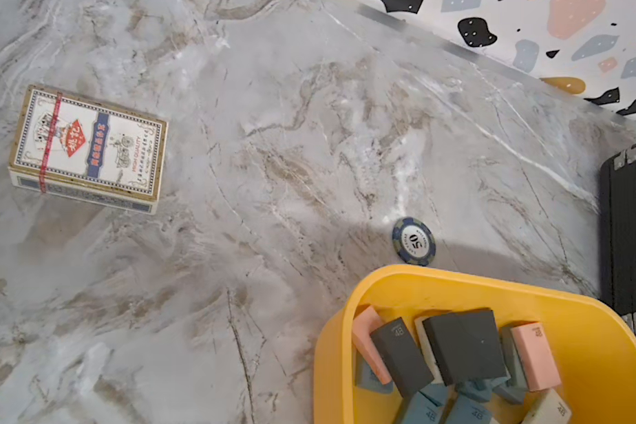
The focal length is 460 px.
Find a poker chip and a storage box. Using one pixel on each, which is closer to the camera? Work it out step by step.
Poker chip: at (413, 239), depth ≈ 37.5 cm
Storage box: at (101, 162), depth ≈ 29.1 cm
Comparison: 29.1 < 37.5
Closer to the camera: storage box
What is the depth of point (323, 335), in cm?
29.2
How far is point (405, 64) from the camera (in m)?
0.443
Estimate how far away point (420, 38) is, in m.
0.467
